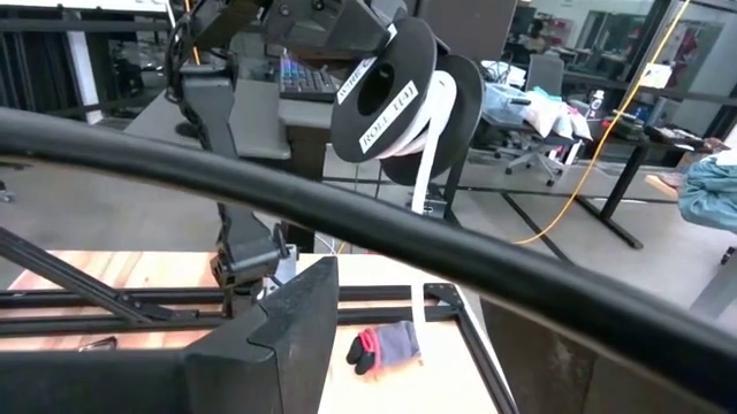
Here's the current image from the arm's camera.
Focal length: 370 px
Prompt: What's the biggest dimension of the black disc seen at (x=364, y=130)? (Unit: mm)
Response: 65 mm

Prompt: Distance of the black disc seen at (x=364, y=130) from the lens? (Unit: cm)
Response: 16.5 cm

